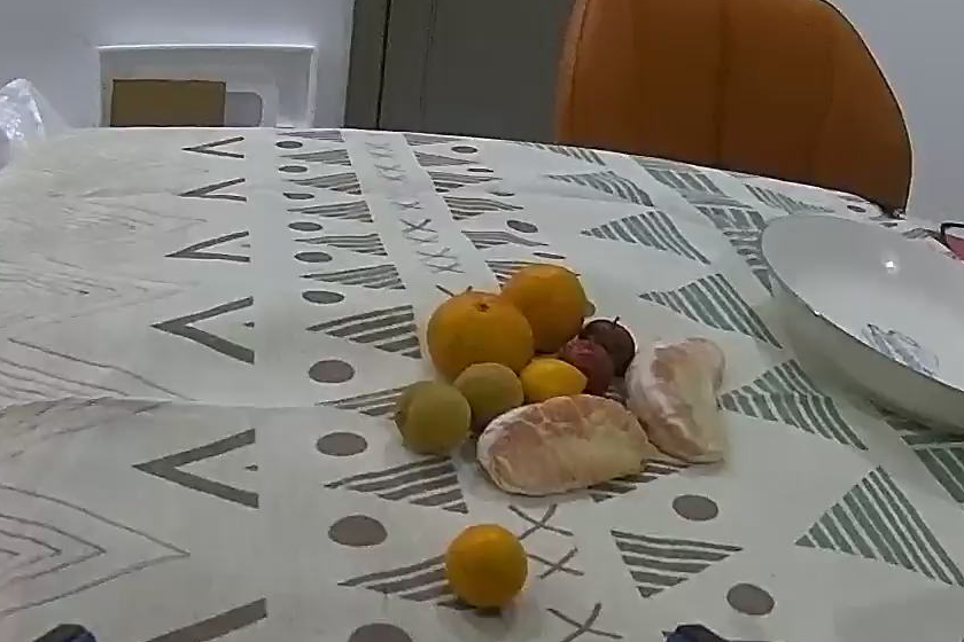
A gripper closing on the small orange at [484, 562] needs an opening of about 25 millimetres.
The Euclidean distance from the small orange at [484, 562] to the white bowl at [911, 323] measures 362 millimetres.
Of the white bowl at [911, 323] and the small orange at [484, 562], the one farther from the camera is the white bowl.
